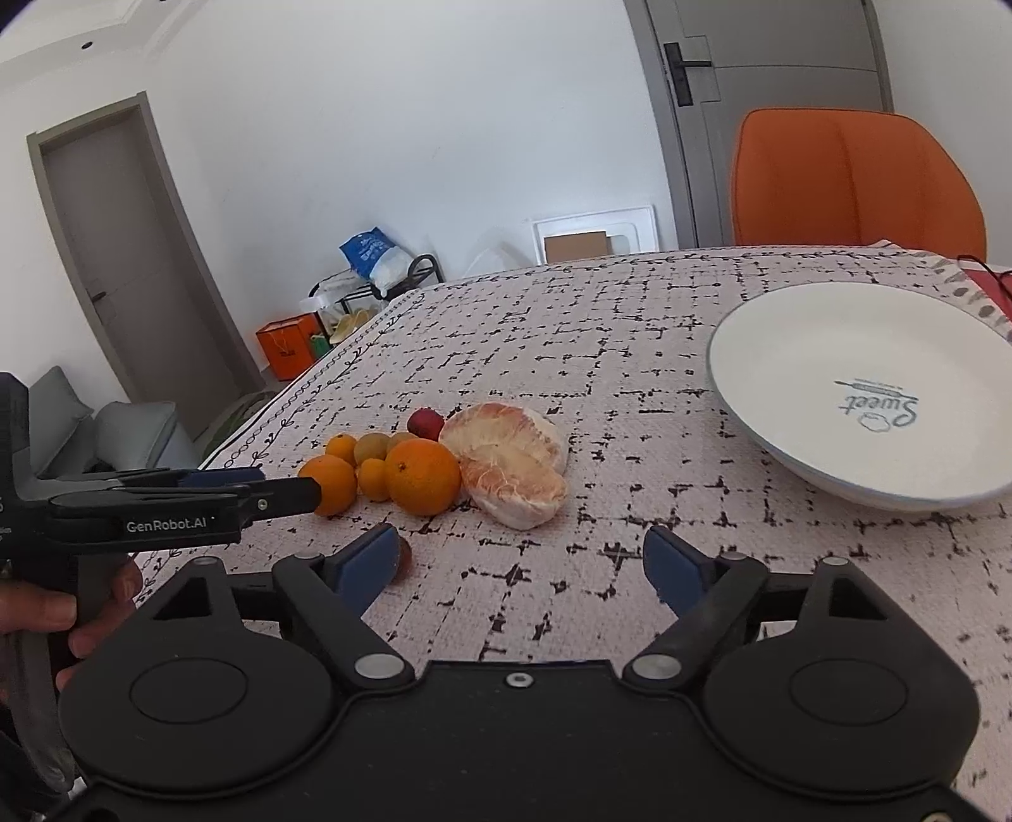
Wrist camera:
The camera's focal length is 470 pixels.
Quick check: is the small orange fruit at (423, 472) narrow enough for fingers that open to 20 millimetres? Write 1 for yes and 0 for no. 0
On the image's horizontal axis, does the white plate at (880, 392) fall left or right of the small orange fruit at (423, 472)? Right.
